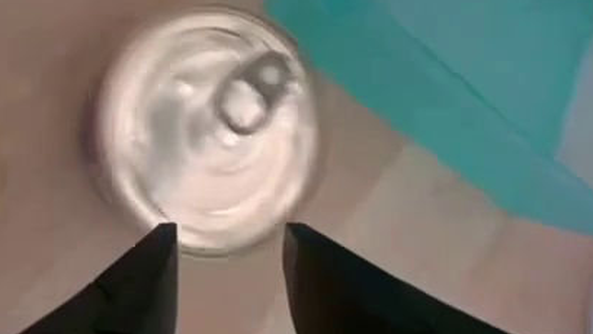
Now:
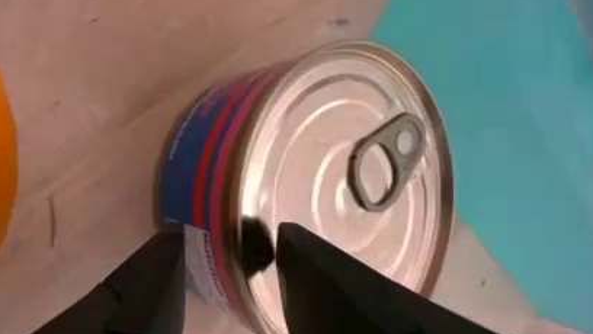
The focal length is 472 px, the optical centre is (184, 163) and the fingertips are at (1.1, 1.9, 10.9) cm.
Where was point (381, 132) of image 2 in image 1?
[244, 71]
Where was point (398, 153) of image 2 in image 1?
[265, 84]
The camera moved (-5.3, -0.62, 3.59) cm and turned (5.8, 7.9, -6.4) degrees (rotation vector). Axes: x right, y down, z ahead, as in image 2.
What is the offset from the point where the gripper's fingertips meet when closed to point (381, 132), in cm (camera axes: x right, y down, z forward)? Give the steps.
In image 1: (244, 71)
Lens distortion: small
Corrected for the turn = (244, 71) rotated by (-5.8, -7.9, 6.4) degrees = (185, 124)
Disparity in x = 185 - 381 = -196 px
Pixels from centre = 185 - 184 = 1 px
Depth = (focal length × move right - pixels from centre × move ahead) / disparity = (472 × (-5.3) - 1 × 3.59) / (-196) = (-2501.6 - 3.59) / (-196) = -2505.19 / (-196) = 12.8 cm
Right of the camera = (x - centre x) × depth / focal length = (381 - 184) × 12.8 / 472 = 5.3 cm
Down from the camera = (y - centre y) × depth / focal length = (132 - 163) × 12.8 / 472 = -0.8 cm
From the fingertips = (right, down, depth) - fingertips = (5.3, -0.8, 12.8) - (1.1, 1.9, 10.9) = (4.2, -2.7, 1.9) cm
Between the fingers? no
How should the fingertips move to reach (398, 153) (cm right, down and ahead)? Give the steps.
In image 1: (265, 84)
Lens distortion: small
Corrected for the turn = (265, 84) rotated by (-5.8, -7.9, 6.4) degrees = (204, 139)
Disparity in x = 204 - 398 = -194 px
Pixels from centre = 204 - 184 = 20 px
Depth = (focal length × move right - pixels from centre × move ahead) / disparity = (472 × (-5.3) - 20 × 3.59) / (-194) = (-2501.6 - 71.8) / (-194) = -2573.4 / (-194) = 13.3 cm
Right of the camera = (x - centre x) × depth / focal length = (398 - 184) × 13.3 / 472 = 6.0 cm
Down from the camera = (y - centre y) × depth / focal length = (153 - 163) × 13.3 / 472 = -0.3 cm
From the fingertips = (right, down, depth) - fingertips = (6.0, -0.3, 13.3) - (1.1, 1.9, 10.9) = (4.9, -2.2, 2.4) cm
Between the fingers? no
